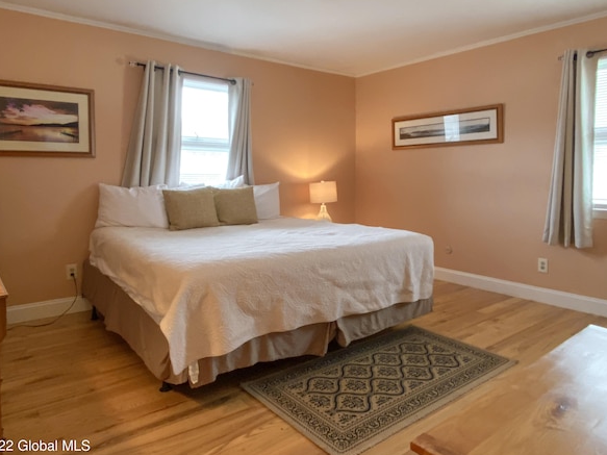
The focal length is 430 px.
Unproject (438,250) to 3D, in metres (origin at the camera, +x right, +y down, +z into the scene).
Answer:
(1.42, 0.24, 4.50)

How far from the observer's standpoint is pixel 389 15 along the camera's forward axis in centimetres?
325

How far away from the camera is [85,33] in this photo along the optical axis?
333 cm

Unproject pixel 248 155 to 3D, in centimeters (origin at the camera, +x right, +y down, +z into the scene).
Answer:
(-54, -70, 418)

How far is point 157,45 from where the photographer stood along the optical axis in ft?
12.1

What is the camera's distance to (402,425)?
1929 millimetres

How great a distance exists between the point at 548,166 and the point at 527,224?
526mm

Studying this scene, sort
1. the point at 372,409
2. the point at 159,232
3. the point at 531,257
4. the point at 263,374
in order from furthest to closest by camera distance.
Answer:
the point at 531,257 > the point at 159,232 > the point at 263,374 > the point at 372,409

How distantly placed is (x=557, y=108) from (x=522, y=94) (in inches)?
13.4

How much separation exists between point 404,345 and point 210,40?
120 inches

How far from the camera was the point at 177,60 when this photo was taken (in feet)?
12.4

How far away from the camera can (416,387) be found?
225 cm

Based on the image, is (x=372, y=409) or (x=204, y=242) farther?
(x=204, y=242)

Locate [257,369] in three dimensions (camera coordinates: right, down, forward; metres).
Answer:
(-0.26, 0.81, 2.48)

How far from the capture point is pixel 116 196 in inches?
132

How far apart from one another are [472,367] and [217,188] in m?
2.40

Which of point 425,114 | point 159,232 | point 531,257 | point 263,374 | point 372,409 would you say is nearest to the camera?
point 372,409

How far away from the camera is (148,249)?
8.08ft

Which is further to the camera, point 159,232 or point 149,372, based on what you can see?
point 159,232

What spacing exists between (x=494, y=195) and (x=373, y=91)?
1.91 meters

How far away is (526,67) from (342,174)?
7.32ft

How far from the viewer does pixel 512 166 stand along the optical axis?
3.82 meters

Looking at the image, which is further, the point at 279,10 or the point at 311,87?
the point at 311,87
